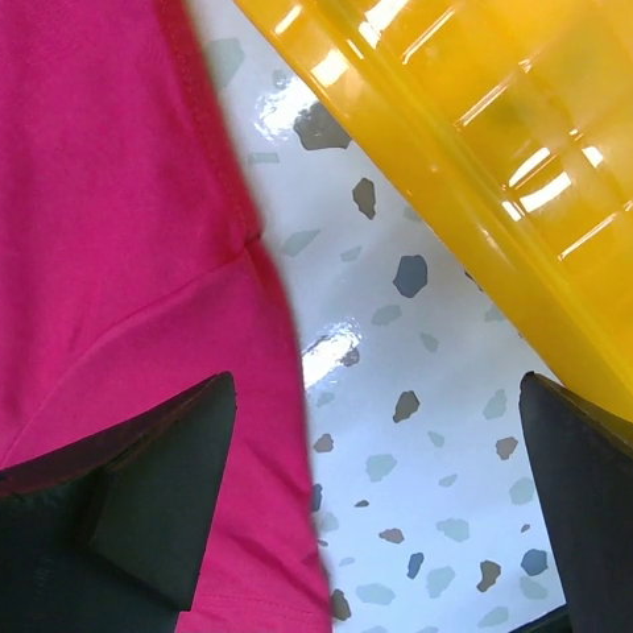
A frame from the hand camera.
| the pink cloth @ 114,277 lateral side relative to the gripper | left |
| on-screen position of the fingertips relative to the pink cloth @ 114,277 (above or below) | below |
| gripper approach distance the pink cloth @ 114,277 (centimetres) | 5.2 |
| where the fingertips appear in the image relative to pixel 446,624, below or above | above |
